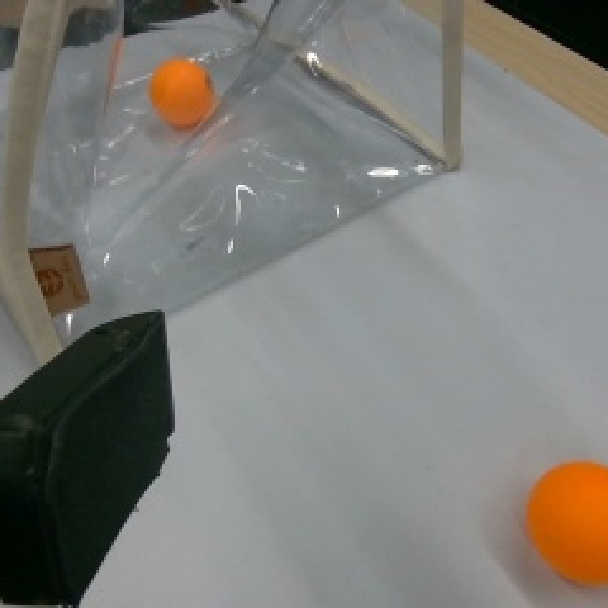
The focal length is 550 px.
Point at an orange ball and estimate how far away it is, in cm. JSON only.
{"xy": [183, 84], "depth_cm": 33.6}
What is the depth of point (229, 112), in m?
0.37
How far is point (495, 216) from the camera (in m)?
0.31
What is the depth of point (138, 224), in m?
0.30
